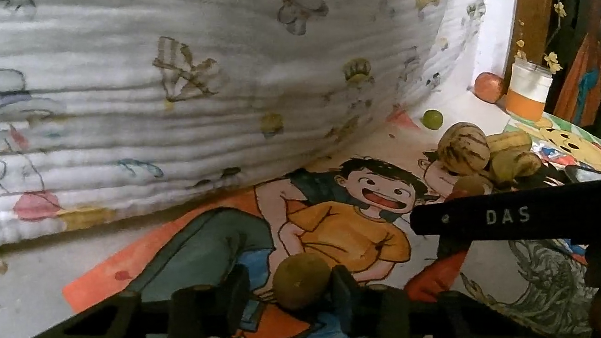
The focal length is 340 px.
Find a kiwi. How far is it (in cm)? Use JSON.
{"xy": [302, 278], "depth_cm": 14.9}
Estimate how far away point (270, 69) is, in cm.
17.1
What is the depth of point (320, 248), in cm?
19.8
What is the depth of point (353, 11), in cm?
19.7
